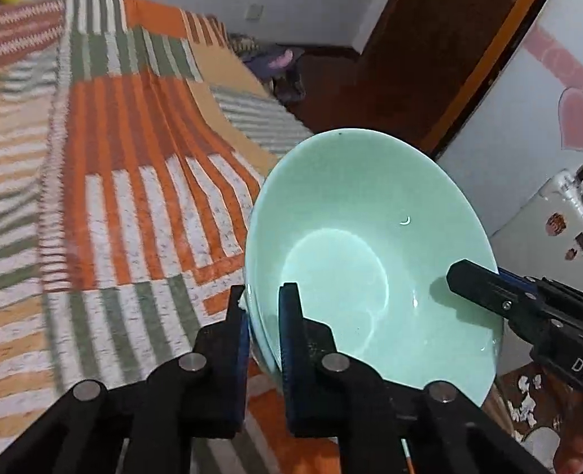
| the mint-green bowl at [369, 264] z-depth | 19.2 centimetres. |
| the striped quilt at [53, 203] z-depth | 22.2 centimetres. |
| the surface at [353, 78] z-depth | 194.5 centimetres. |
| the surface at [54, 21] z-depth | 36.6 centimetres. |
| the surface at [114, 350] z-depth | 18.5 centimetres. |
